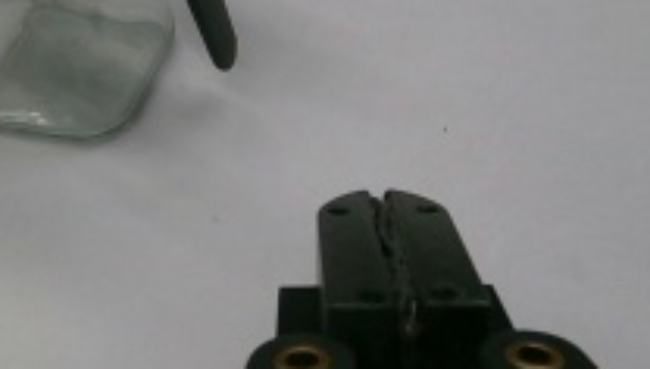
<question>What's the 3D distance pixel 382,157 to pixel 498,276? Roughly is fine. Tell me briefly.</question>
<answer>The 3D distance between pixel 382,157 and pixel 498,276 comes to 6 centimeters.</answer>
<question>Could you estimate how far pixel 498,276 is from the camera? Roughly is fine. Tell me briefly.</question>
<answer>Seen from the camera, pixel 498,276 lies at a depth of 21 centimeters.</answer>
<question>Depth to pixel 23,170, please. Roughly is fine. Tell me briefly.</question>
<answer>The estimated depth of pixel 23,170 from the camera is 24 centimeters.</answer>
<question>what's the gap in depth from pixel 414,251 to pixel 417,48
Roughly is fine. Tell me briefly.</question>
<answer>The range offset of pixel 417,48 beyond pixel 414,251 is 18 centimeters.</answer>
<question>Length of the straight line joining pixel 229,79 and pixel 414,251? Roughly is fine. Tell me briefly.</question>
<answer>As the crow flies, pixel 229,79 to pixel 414,251 is 18 centimeters.</answer>
